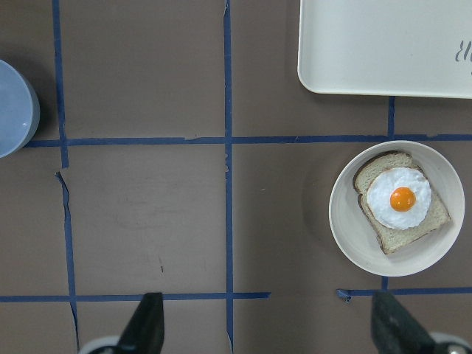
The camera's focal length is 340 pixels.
With the gripper as reference, the plate at (351, 228) sits to the right.
To line up with the bread at (392, 239), the gripper must shift right.
Along the tool axis, the bread at (392, 239) sits beyond the tool tip by 33.9 cm.
